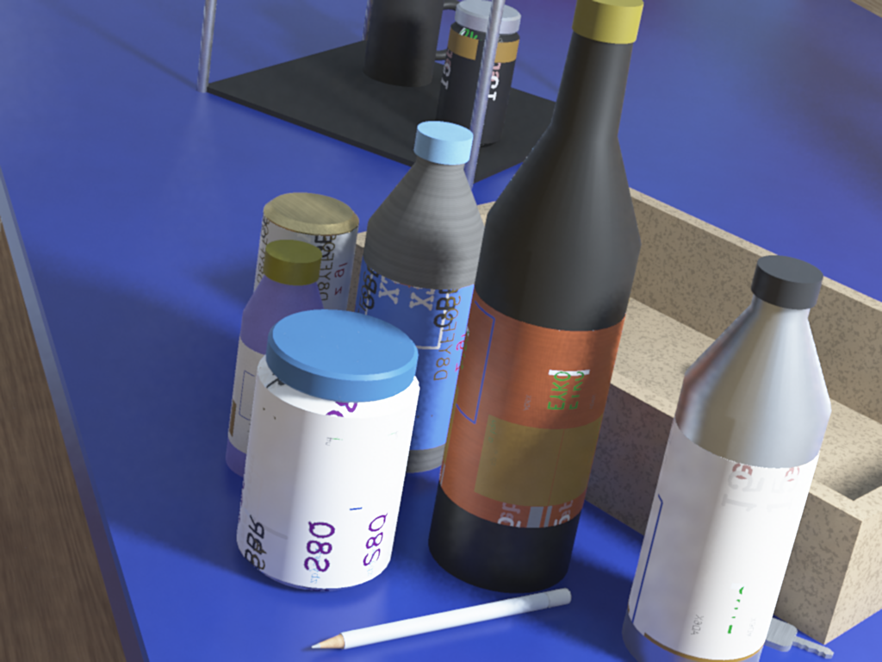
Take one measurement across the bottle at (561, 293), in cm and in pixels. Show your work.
Physical span: about 7.4 cm
Edge pixels: (475, 278), (626, 306)
Span in pixels = sqrt((626 - 475)^2 + (306 - 278)^2) = 154 px
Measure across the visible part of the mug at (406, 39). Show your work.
Physical span: about 6.5 cm
Edge pixels: (368, 34), (437, 44)
Span in pixels = sqrt((437 - 368)^2 + (44 - 34)^2) = 70 px
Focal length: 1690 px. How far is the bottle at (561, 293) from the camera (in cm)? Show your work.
Depth = focal length * physical span / span in pixels = 1690 * 7.4 / 154 = 81.2 cm
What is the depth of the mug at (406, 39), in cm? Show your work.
Depth = focal length * physical span / span in pixels = 1690 * 6.5 / 70 = 156.9 cm
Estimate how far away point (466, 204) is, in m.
0.907
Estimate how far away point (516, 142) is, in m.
1.490
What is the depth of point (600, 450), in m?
0.943
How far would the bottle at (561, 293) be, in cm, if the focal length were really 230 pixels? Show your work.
Depth = focal length * physical span / span in pixels = 230 * 7.4 / 154 = 11.1 cm
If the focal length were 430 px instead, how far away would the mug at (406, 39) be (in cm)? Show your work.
Depth = focal length * physical span / span in pixels = 430 * 6.5 / 70 = 39.9 cm
